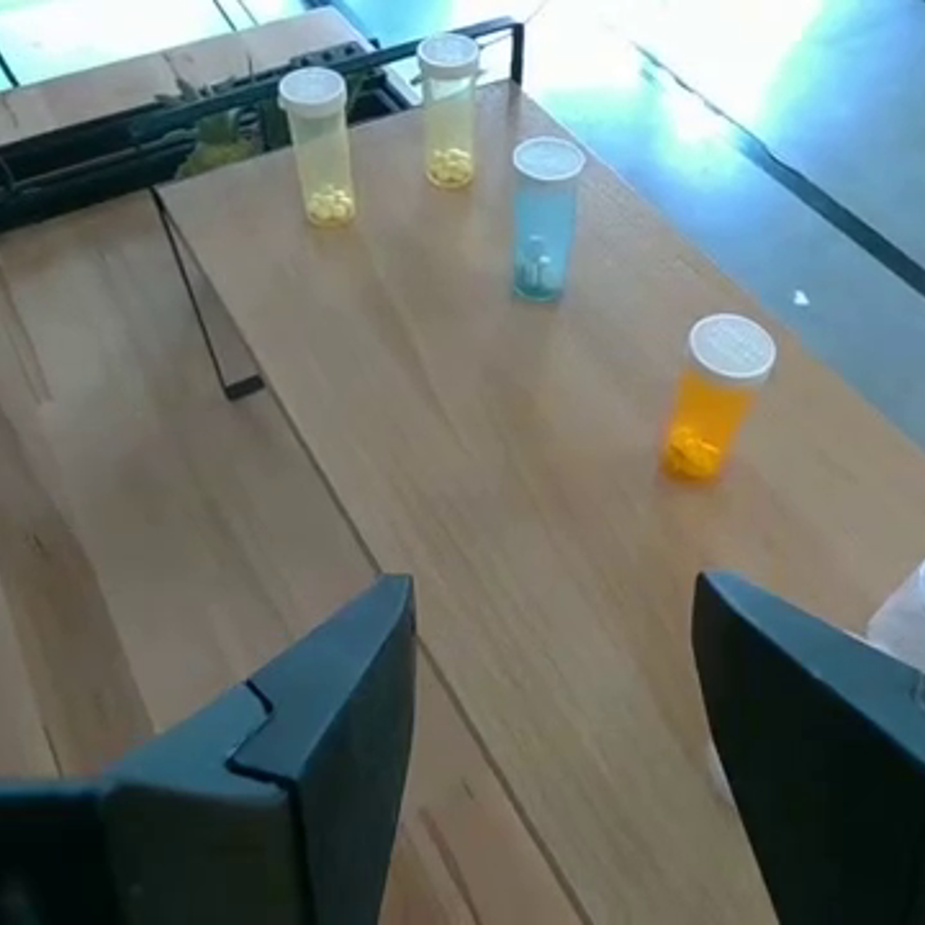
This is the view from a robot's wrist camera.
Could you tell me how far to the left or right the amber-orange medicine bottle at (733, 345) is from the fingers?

right: 6.3 centimeters

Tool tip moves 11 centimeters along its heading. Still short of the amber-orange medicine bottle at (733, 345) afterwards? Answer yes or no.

yes

